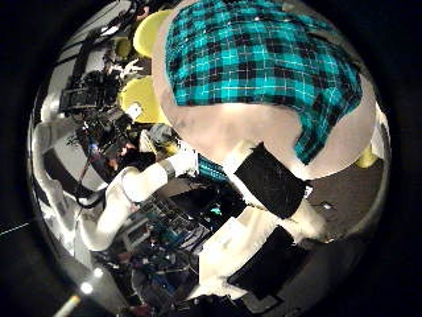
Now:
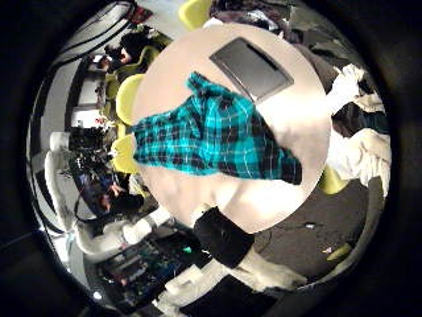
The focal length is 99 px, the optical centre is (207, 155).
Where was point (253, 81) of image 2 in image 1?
out of view
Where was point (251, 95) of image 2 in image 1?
out of view
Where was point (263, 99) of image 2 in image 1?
out of view
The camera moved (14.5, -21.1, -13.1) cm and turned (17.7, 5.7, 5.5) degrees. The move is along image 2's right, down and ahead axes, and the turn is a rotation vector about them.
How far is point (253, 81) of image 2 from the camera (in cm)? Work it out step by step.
Match in image 1: out of view, so can't triangulate
Estimated depth ≈ 19.7 cm
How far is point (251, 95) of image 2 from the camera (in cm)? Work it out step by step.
Match in image 1: out of view, so can't triangulate
Estimated depth ≈ 20.8 cm
